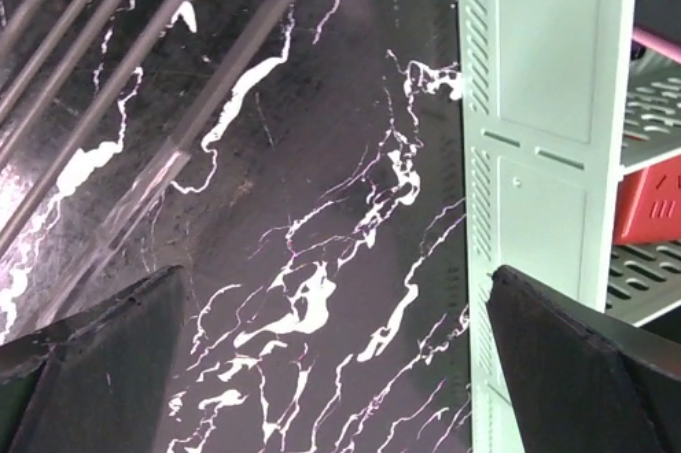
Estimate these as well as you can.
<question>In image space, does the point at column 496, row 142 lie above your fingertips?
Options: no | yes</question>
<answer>yes</answer>
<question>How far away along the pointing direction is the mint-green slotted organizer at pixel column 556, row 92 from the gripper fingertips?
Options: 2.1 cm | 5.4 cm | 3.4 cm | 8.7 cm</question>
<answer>8.7 cm</answer>
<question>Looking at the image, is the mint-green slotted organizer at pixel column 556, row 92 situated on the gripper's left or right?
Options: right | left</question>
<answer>right</answer>
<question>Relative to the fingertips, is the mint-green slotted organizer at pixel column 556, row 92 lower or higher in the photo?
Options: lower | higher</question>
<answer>higher</answer>
